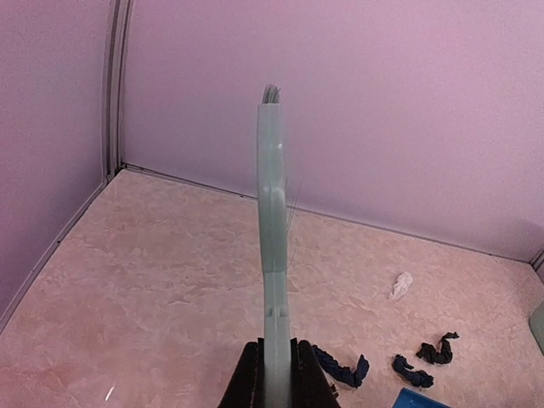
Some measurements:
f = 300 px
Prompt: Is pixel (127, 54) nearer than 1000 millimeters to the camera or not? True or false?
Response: True.

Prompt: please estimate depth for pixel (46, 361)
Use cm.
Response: 22.4 centimeters.

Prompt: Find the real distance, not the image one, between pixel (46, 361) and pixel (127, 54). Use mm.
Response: 489 millimeters.

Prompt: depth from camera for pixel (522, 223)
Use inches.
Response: 23.8 inches.

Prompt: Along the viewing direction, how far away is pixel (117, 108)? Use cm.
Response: 49.0 centimeters.

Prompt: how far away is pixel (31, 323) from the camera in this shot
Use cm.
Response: 25.0 centimeters.

